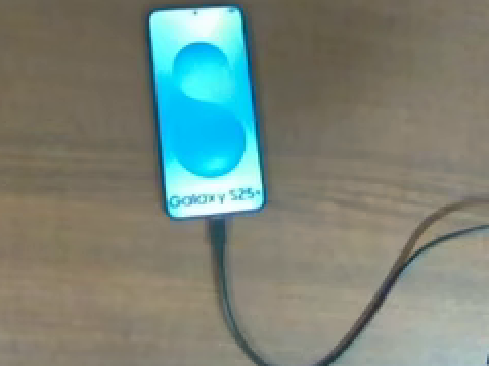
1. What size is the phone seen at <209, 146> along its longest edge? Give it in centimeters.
15.7 centimeters.
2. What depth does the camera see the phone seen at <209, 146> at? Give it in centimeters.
49.6 centimeters.
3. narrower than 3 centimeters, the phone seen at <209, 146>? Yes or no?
No.
